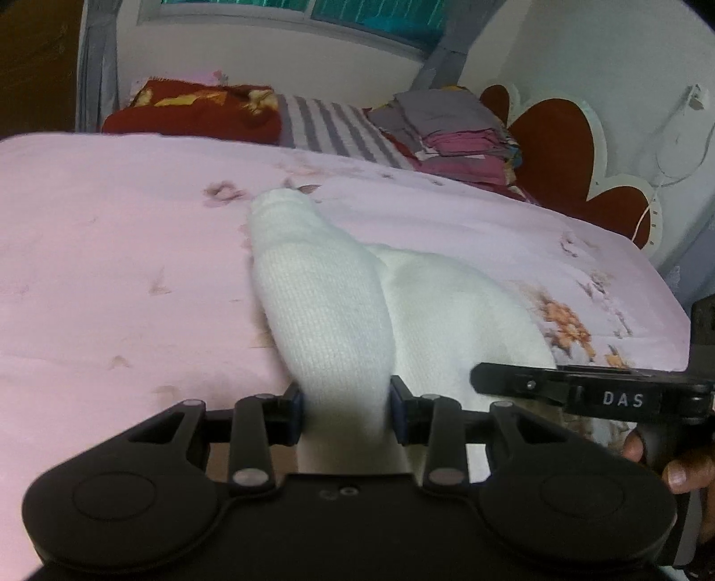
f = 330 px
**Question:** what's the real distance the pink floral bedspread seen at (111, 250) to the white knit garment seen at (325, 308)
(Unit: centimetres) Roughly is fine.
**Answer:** 21cm

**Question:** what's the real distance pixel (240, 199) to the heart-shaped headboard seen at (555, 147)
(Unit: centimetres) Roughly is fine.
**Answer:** 153cm

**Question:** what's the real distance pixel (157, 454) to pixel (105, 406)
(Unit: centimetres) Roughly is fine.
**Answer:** 14cm

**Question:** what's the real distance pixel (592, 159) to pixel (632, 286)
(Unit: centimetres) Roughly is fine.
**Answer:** 83cm

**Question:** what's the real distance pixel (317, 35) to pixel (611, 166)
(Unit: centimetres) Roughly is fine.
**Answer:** 152cm

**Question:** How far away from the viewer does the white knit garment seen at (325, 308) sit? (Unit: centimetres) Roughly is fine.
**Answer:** 14cm

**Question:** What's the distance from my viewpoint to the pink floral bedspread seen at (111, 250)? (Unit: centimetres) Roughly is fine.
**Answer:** 22cm

